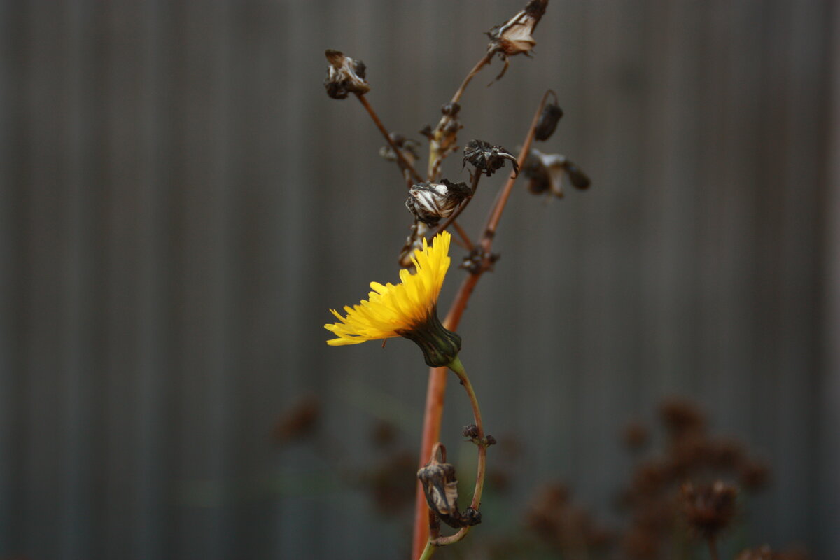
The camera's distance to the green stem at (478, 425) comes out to 0.196 meters.
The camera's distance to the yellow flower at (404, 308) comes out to 0.197 meters.
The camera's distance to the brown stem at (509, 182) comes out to 0.213 meters.
